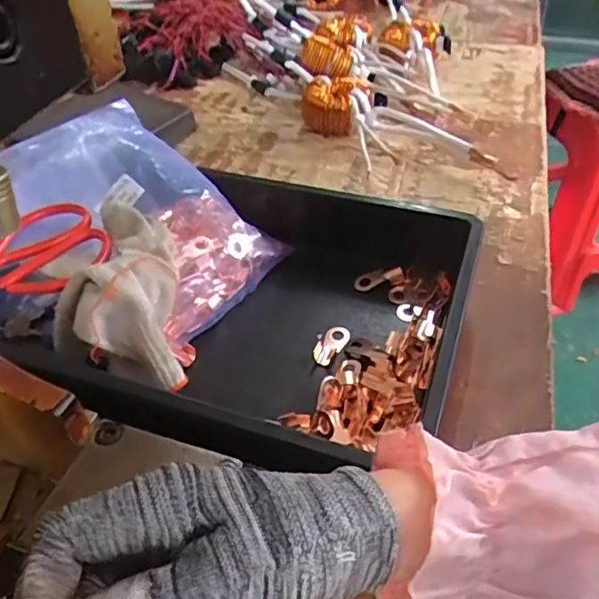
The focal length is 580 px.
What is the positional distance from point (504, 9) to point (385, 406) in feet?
2.54

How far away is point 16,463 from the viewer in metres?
0.38

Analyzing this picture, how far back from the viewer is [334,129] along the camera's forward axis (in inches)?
26.88

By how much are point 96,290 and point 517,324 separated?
0.32m

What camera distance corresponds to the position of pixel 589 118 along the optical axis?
1.10 m

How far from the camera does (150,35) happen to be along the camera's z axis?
0.83 metres

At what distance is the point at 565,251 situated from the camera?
120.8 centimetres

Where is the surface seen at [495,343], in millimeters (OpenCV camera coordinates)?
(155, 35, 457)

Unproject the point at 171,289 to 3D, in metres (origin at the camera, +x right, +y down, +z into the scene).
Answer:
(-0.093, -0.007, 0.421)

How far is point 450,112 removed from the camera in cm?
66.6

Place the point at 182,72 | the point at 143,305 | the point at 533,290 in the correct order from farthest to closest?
the point at 182,72, the point at 533,290, the point at 143,305

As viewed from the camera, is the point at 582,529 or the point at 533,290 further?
the point at 533,290

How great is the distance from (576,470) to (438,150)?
0.44 meters

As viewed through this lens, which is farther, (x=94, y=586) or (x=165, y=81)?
(x=165, y=81)

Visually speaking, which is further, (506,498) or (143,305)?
(143,305)

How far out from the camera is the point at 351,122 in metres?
0.67

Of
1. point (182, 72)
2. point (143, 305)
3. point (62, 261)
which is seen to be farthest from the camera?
point (182, 72)

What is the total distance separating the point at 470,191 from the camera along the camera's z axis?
1.959 ft

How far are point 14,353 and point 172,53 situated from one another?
0.55 m

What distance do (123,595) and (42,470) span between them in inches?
8.40

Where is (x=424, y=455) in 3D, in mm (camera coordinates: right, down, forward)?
(54, 67, 247)

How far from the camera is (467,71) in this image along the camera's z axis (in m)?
0.78

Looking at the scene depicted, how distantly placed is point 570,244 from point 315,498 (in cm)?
114.2
